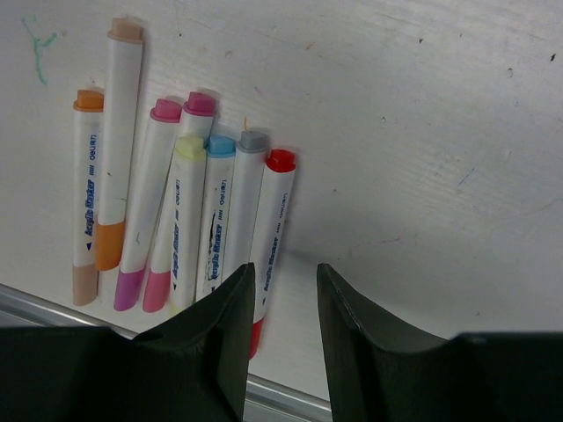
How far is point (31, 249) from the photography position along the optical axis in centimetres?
19.8

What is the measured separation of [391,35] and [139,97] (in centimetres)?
10.5

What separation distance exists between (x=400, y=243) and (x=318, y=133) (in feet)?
0.209

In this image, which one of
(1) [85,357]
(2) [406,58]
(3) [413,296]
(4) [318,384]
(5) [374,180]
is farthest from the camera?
(4) [318,384]

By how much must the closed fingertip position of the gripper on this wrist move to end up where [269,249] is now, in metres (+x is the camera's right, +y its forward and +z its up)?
(-0.008, 0.015, 0.002)

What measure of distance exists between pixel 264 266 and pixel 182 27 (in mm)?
109

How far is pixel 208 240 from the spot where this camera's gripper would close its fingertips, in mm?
38

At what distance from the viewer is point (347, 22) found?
0.410 feet

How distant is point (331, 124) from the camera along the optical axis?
5.57 inches

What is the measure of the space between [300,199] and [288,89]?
0.048 metres

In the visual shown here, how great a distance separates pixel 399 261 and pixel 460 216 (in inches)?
1.33

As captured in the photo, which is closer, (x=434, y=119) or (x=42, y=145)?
(x=434, y=119)

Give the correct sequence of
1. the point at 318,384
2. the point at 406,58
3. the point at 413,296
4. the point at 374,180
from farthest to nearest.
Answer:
the point at 318,384, the point at 413,296, the point at 374,180, the point at 406,58

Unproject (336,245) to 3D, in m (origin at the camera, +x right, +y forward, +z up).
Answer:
(0.023, 0.165, -0.014)

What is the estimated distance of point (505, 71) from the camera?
0.405 feet

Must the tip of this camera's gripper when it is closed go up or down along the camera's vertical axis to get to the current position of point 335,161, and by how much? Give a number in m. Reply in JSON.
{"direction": "up", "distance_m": 0.041}

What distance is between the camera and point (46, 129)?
6.44 inches

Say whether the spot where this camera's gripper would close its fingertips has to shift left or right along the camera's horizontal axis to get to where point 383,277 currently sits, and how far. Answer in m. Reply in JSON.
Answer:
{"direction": "right", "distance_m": 0.048}

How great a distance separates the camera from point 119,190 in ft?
0.532

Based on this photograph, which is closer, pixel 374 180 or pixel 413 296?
pixel 374 180

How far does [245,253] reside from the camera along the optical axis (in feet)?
0.547

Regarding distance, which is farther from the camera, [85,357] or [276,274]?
[276,274]

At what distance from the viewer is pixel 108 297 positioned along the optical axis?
0.204 meters

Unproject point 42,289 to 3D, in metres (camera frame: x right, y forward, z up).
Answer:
(-0.152, 0.211, -0.045)

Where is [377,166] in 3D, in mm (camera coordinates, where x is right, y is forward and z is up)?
(38, 146, 21)

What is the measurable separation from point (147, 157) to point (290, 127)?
0.211ft

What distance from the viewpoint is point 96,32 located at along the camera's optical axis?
0.140 m
